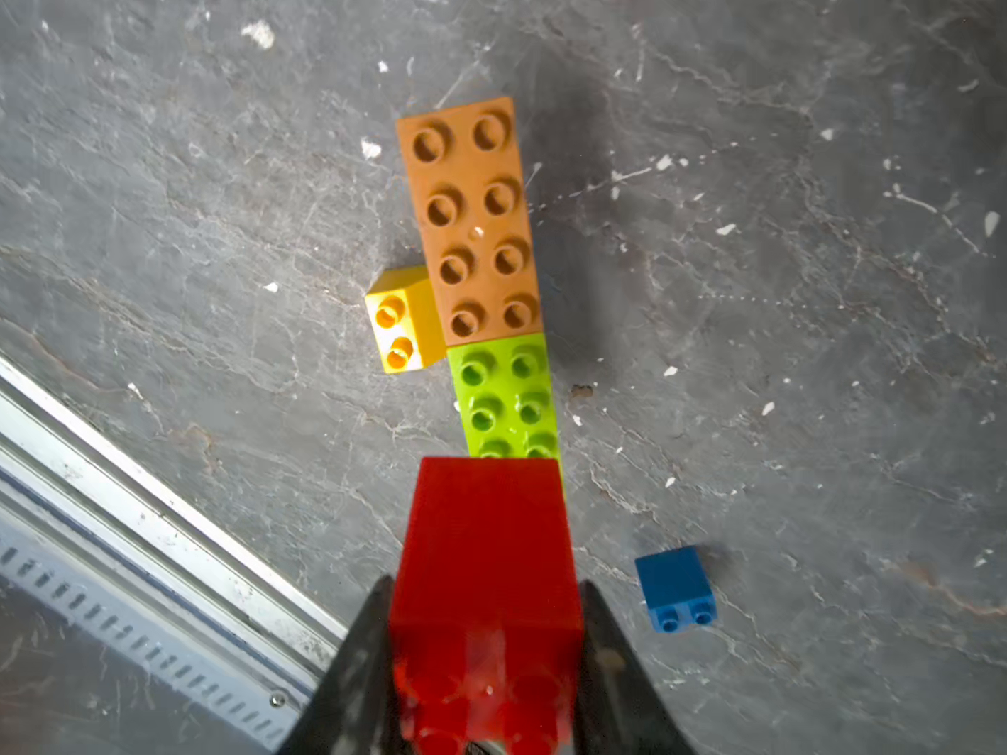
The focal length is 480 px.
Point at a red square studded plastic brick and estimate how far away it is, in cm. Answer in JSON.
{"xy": [488, 568], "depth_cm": 8.6}
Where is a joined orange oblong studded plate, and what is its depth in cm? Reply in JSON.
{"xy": [470, 222], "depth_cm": 13.6}
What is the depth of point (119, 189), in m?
0.194
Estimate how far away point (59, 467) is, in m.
0.251
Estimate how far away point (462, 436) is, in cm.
23.3
